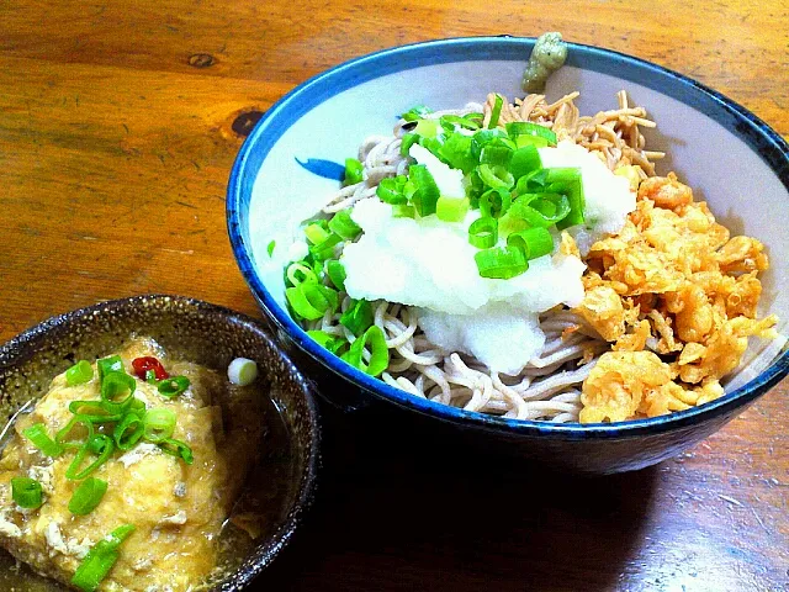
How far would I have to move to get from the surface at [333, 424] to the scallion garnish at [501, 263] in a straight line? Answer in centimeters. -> 9.3
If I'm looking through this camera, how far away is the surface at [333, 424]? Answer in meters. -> 0.395
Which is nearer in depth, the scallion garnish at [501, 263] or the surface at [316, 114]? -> scallion garnish at [501, 263]
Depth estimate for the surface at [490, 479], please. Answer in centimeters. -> 37.9
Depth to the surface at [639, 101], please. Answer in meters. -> 0.427
